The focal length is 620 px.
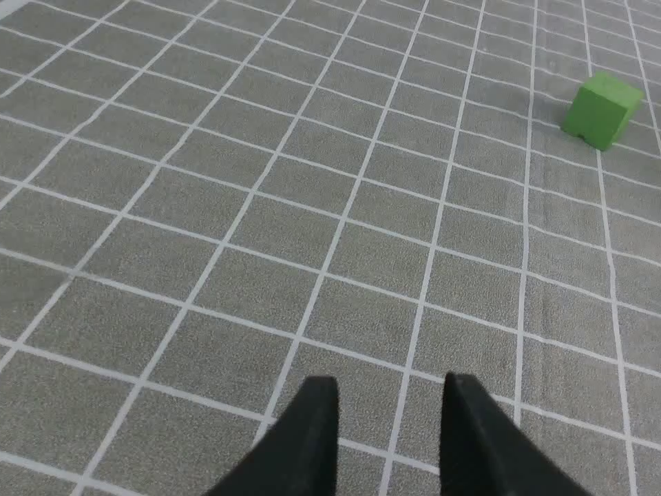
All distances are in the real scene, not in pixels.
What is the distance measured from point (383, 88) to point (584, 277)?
0.194m

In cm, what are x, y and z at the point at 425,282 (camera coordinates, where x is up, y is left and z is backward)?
(-1.7, -4.8, -30.8)

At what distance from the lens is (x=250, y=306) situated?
0.918 ft

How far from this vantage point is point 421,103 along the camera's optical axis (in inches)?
16.96

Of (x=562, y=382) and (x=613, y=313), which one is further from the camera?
(x=613, y=313)

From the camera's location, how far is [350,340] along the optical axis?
0.275 meters

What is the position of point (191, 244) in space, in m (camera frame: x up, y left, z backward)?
(0.001, 0.066, -0.301)

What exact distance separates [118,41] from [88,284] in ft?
0.692

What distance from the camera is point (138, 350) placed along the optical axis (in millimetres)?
255

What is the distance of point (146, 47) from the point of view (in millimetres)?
420

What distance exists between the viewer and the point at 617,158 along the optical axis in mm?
422

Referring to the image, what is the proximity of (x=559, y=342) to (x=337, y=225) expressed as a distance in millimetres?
126

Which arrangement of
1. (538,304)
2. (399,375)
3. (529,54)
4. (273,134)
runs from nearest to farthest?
(399,375) < (538,304) < (273,134) < (529,54)

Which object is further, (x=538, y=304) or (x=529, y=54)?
(x=529, y=54)

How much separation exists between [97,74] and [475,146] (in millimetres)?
239

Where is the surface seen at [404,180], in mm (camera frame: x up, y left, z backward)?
(40, -44, -365)

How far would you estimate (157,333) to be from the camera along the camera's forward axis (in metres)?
0.262

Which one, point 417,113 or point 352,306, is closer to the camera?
point 352,306

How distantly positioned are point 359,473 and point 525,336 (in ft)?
0.362

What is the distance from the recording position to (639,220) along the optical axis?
37.5cm

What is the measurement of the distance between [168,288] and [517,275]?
0.175 m

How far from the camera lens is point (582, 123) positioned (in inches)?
16.75

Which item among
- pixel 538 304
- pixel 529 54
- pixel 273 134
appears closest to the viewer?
pixel 538 304
